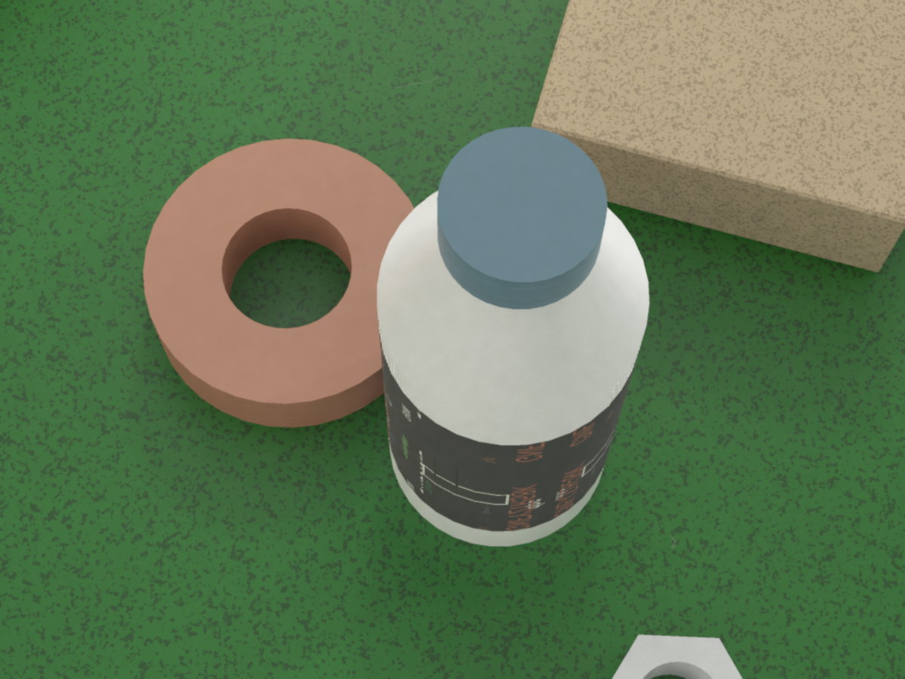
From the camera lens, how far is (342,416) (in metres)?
0.46

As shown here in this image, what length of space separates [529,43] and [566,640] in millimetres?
162

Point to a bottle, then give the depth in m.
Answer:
(508,338), 0.337 m

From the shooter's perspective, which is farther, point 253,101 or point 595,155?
point 253,101

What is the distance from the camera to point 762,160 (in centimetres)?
44.5

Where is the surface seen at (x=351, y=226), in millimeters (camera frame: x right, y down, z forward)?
(-25, -28, 453)

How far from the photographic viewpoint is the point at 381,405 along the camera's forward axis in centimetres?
45.7

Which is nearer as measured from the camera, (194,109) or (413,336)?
(413,336)

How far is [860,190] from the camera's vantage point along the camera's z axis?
0.44 m

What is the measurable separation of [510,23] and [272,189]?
0.09 meters

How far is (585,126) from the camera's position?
0.45 meters

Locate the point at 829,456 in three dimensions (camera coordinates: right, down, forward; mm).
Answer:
(93, 29, 453)

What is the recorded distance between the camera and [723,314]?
1.529 feet

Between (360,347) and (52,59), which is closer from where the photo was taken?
(360,347)

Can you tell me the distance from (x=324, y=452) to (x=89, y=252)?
0.269ft

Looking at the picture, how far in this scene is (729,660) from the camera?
41.8 cm

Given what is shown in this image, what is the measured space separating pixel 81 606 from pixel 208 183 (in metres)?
0.11

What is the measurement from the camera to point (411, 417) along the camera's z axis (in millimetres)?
379
